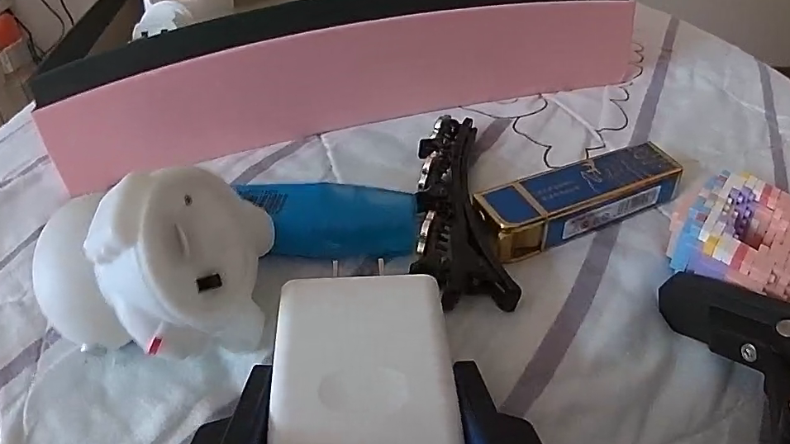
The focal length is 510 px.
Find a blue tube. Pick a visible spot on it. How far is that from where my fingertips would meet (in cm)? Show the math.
Where the fingertips would meet: at (357, 381), depth ≈ 13.1 cm
Blue tube: at (328, 220), depth ≈ 15.1 cm
Ahead = object depth − fingertip depth = 15.1 − 13.1 = 2.0 cm
Right of the fingertips ≈ -0.9 cm
Down from the fingertips ≈ -4.3 cm
Straight-line distance = √(ahead² + right² + down²) = √(2.0² + (-0.9)² + (-4.3)²) = 4.8 cm
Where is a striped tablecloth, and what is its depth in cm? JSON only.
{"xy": [578, 366], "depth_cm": 11.9}
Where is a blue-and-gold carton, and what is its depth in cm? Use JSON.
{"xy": [578, 200], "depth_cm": 14.8}
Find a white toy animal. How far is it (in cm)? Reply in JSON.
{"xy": [159, 257], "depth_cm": 10.5}
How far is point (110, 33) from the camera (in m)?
0.274
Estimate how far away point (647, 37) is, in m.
0.271
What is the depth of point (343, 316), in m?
0.114
